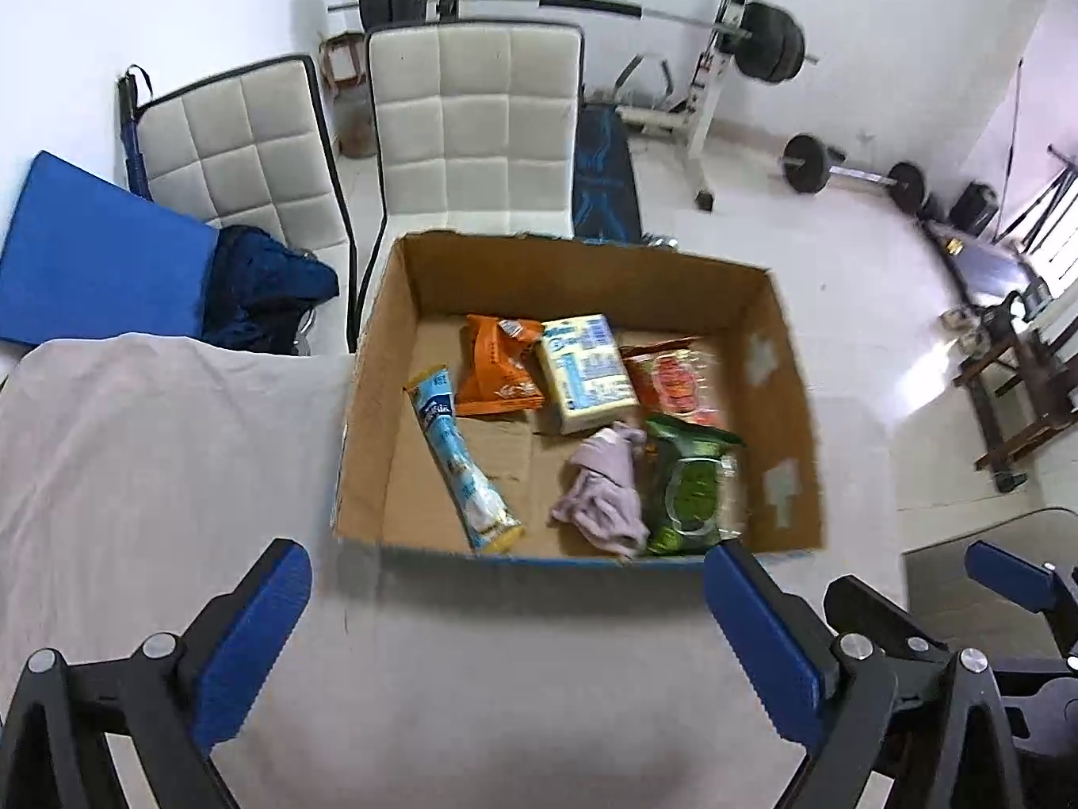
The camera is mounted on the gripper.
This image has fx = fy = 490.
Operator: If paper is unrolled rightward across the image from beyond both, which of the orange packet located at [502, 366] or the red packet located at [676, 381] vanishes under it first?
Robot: The orange packet.
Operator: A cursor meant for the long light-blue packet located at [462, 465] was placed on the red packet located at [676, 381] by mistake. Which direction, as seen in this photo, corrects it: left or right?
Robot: Left.
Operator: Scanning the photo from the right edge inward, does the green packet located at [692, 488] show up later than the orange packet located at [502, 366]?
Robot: No.
